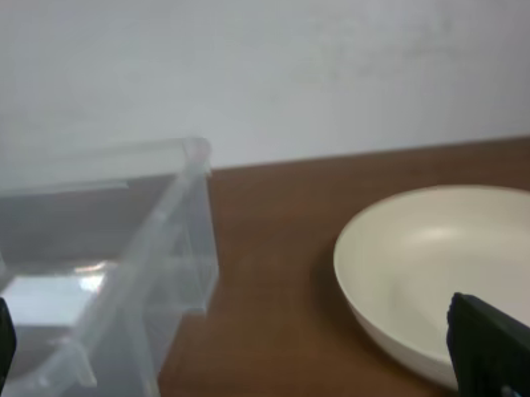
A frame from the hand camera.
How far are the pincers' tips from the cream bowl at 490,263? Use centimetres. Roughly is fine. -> 36 centimetres
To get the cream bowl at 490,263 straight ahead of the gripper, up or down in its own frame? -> down
